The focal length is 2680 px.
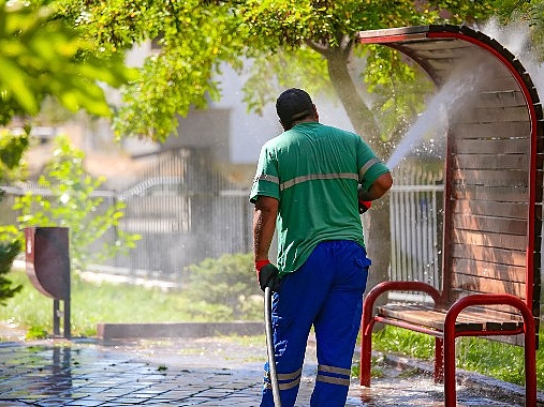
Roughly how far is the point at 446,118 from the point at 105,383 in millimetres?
3118

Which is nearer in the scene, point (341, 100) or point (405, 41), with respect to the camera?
point (405, 41)

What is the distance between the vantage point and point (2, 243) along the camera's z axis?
13.0 metres

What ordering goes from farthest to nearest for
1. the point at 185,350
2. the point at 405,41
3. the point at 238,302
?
the point at 238,302 > the point at 185,350 > the point at 405,41

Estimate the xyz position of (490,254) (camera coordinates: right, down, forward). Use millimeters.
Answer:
(1475, 344, 18098)

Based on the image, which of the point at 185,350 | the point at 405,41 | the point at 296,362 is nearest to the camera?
the point at 296,362

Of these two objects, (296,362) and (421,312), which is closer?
(296,362)

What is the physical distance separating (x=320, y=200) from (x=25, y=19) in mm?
8164

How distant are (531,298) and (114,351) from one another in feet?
26.2

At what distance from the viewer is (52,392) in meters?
18.6

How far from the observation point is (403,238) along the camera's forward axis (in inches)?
1190

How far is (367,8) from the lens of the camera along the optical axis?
75.7 feet

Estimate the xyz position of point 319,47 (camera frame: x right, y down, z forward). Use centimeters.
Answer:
(45, -149, 2566)

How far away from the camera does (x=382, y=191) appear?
46.0ft

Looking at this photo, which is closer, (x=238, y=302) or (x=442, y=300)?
(x=442, y=300)

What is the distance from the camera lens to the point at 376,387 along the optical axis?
18.9 meters

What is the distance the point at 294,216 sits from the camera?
13860 mm

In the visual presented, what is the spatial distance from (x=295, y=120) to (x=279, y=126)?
17.1m

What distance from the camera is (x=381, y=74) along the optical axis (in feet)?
82.1

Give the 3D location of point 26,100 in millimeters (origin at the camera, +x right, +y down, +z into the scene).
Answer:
(-525, -221, 5733)

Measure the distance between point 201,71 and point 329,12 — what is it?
4.52 metres

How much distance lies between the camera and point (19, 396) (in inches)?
719

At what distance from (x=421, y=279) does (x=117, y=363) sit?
26.3ft
